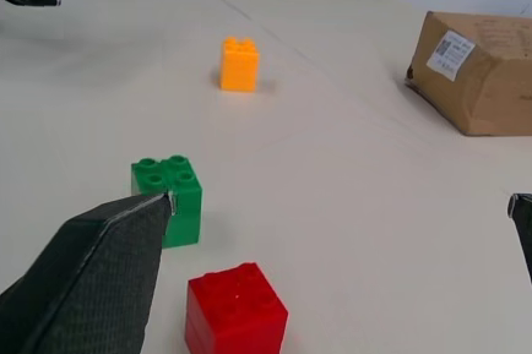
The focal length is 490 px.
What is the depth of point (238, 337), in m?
0.186
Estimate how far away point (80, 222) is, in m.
0.074
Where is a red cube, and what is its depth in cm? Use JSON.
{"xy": [235, 320], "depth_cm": 18.6}
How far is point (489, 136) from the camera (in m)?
0.473
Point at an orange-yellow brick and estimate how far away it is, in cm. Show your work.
Location: (240, 54)
Opposite edges: (239, 42), (239, 90)
Apparent span = 90 - 42 = 48 px
Real span ≈ 4.3 cm
Distance from the camera = focal length * real span / apparent span = 490 * 4.3 / 48 = 43.9 cm
